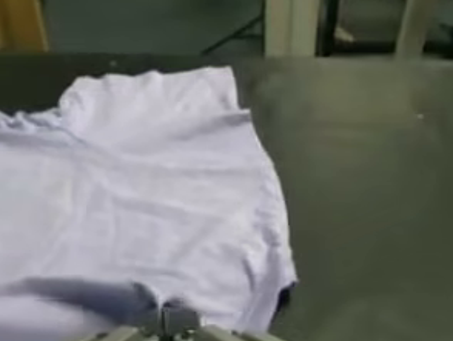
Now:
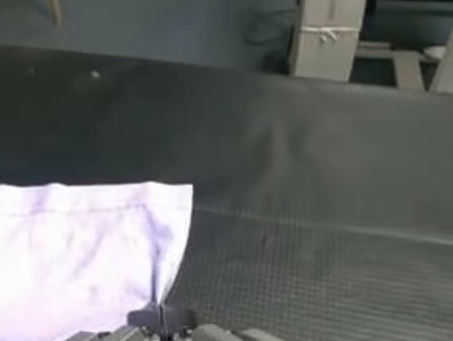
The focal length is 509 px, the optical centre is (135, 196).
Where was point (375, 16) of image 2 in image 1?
hidden
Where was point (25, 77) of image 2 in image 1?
[64, 67]
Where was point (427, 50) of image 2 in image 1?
hidden
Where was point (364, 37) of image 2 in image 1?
hidden
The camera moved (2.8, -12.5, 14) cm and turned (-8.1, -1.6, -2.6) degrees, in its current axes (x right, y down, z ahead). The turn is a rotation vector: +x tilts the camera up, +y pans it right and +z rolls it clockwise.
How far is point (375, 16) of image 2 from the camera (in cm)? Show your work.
Same point in image 1: hidden, so can't triangulate
Depth by eye ~ 191.5 cm
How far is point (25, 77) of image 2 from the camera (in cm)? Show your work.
Same point in image 1: (64, 67)
Lens distortion: small
With the camera's turn undone = (64, 67) rotated by (8.1, 1.6, 2.6) degrees = (83, -15)
Shift in y = -15 - 77 = -92 px
Pixels from centre = -15 - 196 = -211 px
Depth = (focal length * move down - pixels from centre * move ahead) / shift = (509 * (-12.5) - (-211) * 14) / (-92) = (-6362.5 - (-2954)) / (-92) = -3408.5 / (-92) = 37.0 cm
